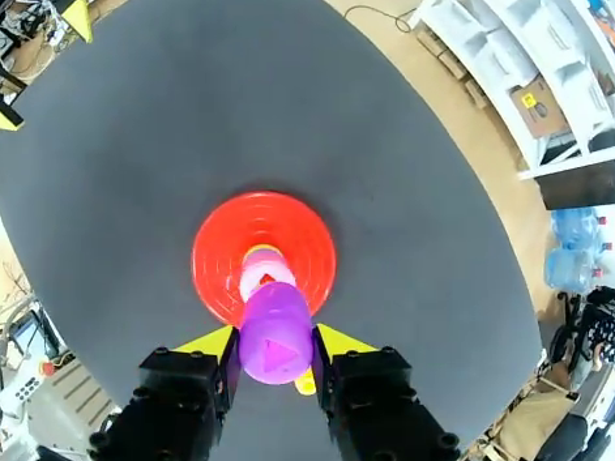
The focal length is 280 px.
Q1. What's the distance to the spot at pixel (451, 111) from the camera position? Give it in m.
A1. 1.202 metres

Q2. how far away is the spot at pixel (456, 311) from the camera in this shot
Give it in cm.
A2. 37.7 centimetres

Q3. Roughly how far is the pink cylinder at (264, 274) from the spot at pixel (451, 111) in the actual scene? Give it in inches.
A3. 56.4 inches

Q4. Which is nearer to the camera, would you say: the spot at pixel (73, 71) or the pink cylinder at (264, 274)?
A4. the pink cylinder at (264, 274)

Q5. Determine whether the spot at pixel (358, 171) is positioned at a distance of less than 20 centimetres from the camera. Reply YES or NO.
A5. NO

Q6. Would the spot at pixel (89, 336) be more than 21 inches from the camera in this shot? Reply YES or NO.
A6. NO

